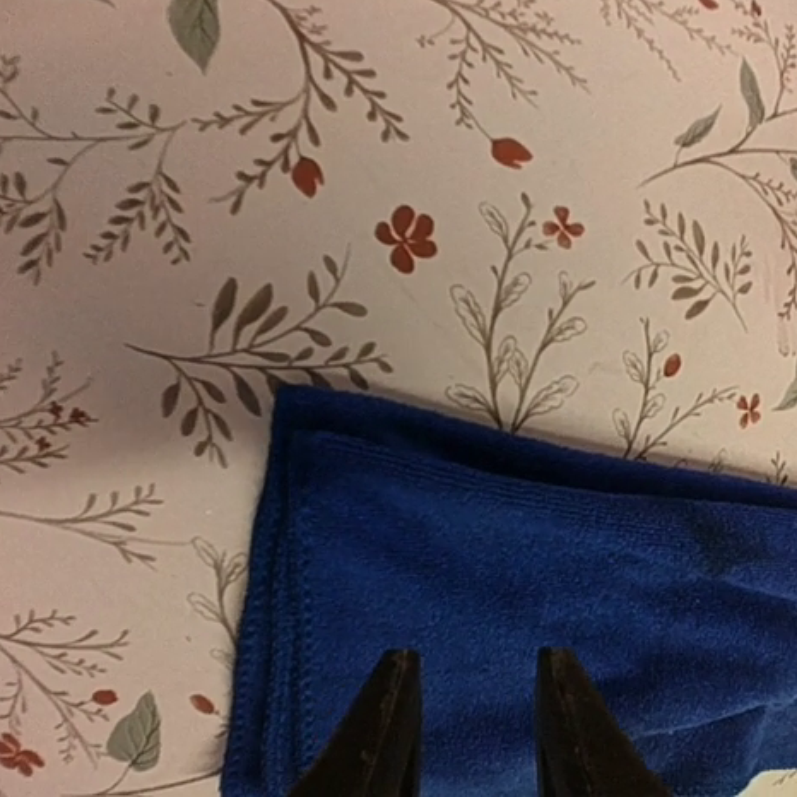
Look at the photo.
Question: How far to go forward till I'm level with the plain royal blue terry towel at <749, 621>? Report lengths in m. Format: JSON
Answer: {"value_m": 0.065}

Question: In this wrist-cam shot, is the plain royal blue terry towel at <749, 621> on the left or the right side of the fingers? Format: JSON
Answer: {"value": "right"}

